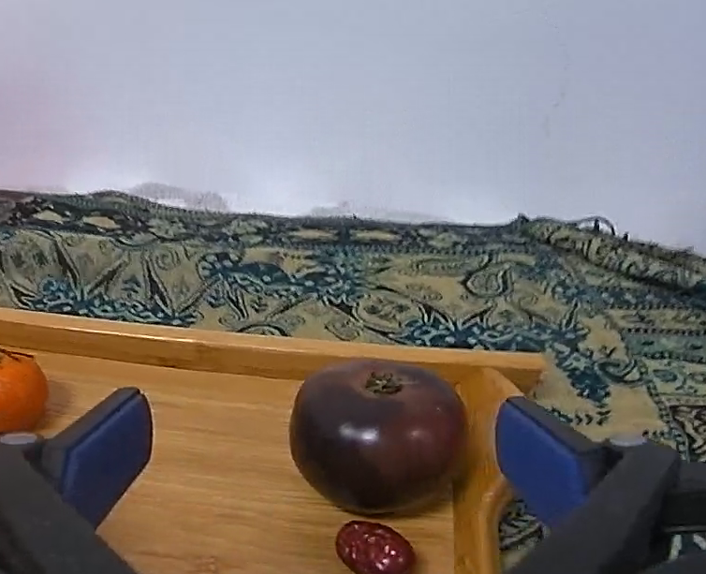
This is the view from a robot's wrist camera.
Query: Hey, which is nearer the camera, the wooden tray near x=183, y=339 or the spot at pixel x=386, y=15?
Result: The wooden tray near x=183, y=339 sits closer.
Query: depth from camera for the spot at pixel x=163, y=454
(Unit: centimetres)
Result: It's roughly 27.6 cm from the lens.
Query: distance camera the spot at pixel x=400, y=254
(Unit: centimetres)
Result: 50.4 cm or so.
